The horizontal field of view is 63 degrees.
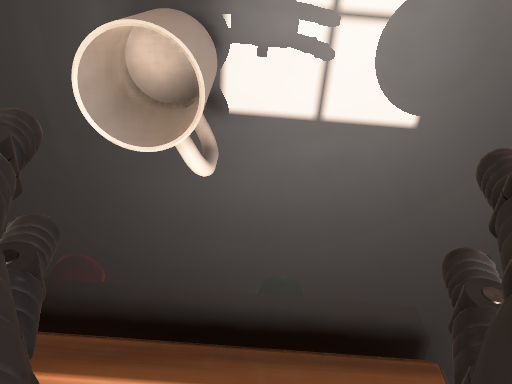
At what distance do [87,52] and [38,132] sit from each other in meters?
0.118

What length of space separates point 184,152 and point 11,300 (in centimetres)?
19.3

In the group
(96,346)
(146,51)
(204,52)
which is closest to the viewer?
(204,52)

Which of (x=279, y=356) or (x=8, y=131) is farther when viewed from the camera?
(x=279, y=356)

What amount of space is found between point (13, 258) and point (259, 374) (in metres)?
0.322

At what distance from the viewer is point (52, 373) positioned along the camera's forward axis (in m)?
0.377

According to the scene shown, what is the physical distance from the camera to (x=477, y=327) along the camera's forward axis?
110 millimetres

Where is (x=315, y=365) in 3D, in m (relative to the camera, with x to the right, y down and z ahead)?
(0.058, 0.169, 0.406)

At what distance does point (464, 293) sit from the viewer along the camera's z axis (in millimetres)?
121

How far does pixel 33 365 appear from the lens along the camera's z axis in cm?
38.2

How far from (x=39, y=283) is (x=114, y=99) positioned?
6.80 inches

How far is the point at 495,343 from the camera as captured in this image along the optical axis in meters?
0.060

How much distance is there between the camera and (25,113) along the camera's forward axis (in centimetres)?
12.2

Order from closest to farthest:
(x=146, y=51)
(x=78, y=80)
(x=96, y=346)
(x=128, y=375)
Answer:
(x=78, y=80) → (x=146, y=51) → (x=128, y=375) → (x=96, y=346)

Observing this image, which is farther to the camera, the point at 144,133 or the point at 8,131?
the point at 144,133

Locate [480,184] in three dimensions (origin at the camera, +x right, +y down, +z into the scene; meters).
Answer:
(0.067, -0.002, 0.125)

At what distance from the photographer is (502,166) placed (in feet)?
0.382

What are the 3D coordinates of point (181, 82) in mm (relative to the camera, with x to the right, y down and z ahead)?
(-54, -79, 302)

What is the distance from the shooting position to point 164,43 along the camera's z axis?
0.289 meters

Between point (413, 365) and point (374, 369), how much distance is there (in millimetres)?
42

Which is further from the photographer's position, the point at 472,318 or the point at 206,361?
the point at 206,361

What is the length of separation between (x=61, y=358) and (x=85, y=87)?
280mm

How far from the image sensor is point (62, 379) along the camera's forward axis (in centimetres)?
37.6
